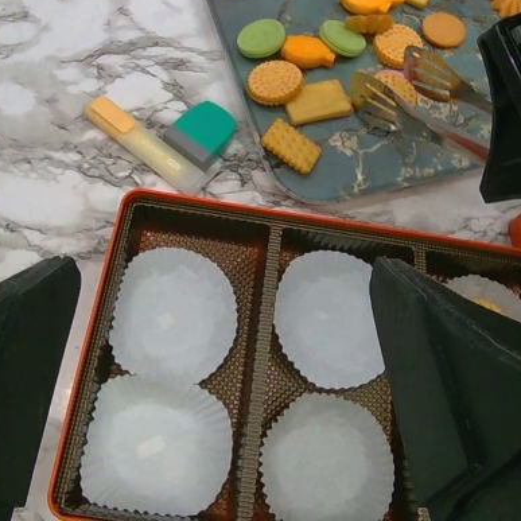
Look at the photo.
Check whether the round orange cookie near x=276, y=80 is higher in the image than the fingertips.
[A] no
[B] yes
[B] yes

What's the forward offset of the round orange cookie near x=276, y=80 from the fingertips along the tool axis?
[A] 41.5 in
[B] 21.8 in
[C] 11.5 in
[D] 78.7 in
[C] 11.5 in

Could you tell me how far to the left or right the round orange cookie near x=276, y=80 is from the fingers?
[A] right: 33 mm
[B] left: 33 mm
[A] right: 33 mm

